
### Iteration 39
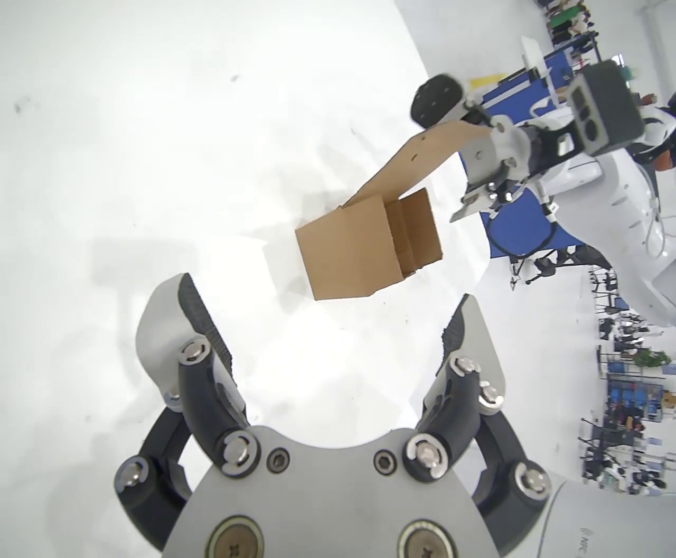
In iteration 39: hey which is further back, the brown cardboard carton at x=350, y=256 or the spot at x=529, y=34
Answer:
spot at x=529, y=34

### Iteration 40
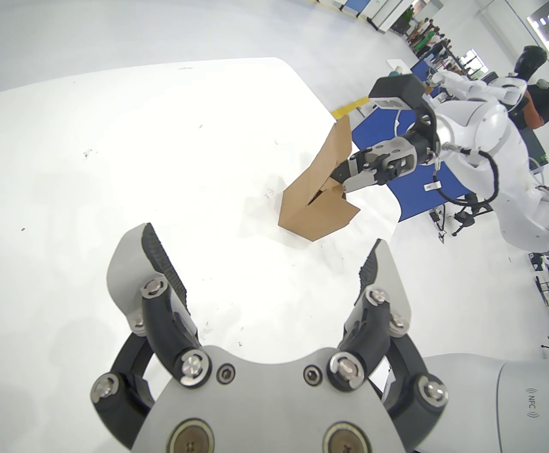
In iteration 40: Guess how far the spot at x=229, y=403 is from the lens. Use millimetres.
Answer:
52

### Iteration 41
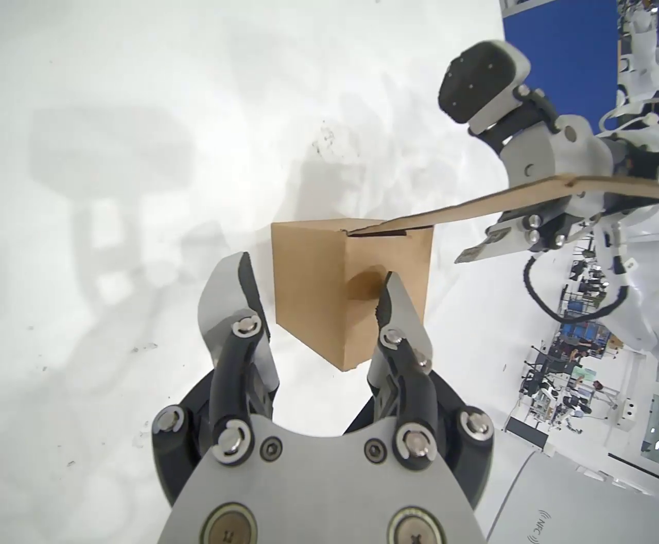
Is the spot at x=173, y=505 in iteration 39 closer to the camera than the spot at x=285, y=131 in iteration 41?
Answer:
yep

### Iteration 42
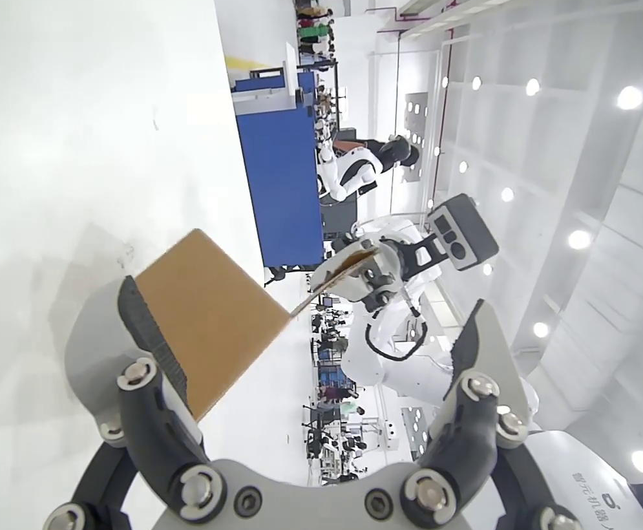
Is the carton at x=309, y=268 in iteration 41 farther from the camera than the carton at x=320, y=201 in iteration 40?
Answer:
nope

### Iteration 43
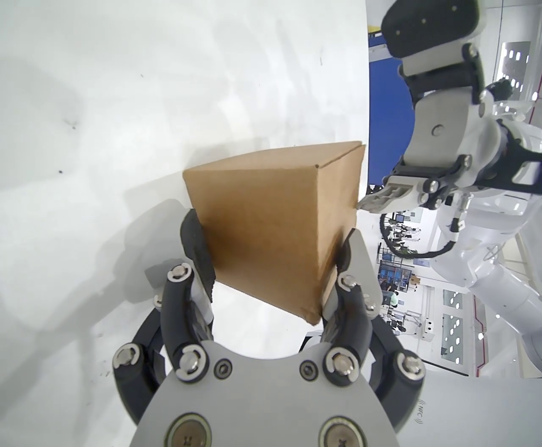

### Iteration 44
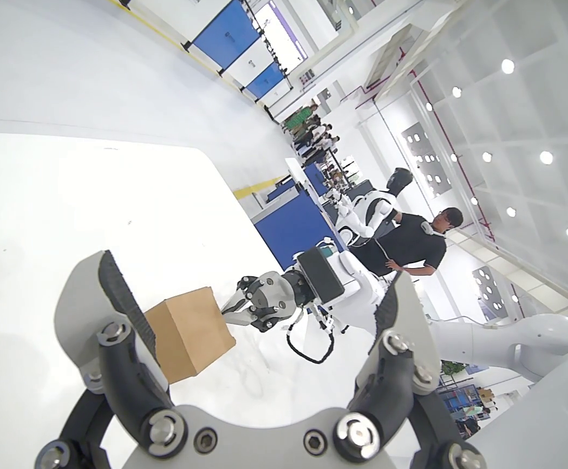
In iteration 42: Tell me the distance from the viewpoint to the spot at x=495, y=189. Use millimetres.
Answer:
6237
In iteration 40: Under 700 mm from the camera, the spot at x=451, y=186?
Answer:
nope
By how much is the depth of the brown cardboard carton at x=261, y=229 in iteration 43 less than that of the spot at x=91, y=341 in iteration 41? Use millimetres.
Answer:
33
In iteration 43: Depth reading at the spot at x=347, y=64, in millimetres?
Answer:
319
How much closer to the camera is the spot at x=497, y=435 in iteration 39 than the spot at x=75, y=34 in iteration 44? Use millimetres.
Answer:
1631
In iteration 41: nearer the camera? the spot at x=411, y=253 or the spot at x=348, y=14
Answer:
spot at x=411, y=253
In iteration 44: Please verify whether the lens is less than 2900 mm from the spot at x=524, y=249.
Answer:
nope
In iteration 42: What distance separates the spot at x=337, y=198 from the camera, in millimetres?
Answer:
2389
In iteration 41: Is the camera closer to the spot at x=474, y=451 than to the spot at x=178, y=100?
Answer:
yep
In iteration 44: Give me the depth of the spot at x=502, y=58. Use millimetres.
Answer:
4882
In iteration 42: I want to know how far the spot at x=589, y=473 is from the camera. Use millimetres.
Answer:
380
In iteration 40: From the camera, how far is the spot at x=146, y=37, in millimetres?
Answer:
1299
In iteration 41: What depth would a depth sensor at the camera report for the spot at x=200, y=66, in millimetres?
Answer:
131
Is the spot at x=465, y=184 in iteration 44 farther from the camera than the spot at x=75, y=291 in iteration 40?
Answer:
yep
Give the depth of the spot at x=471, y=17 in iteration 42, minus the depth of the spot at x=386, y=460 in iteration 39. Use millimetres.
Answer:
6316
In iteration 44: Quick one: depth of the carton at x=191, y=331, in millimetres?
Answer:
259
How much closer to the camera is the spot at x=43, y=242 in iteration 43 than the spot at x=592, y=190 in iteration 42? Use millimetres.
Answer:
4410
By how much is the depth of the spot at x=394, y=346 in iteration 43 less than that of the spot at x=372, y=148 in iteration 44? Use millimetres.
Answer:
6951
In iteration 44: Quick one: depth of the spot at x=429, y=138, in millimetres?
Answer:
6945
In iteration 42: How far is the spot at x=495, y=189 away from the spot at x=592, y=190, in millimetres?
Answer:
1871
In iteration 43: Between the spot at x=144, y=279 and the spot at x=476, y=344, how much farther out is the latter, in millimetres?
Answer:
4483
